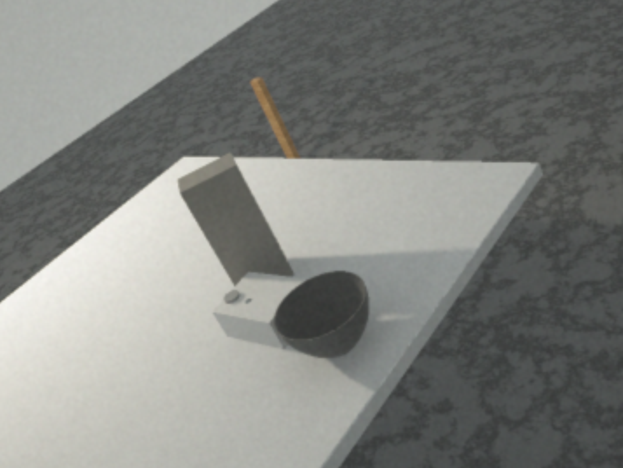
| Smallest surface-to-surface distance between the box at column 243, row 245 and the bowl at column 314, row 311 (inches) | 6.5 inches |
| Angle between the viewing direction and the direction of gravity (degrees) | 61° |
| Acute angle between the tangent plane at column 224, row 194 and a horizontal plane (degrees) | 90° |
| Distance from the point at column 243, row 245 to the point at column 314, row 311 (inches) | 8.1 inches |
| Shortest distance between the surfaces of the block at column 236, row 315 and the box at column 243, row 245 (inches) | 0.5 inches |
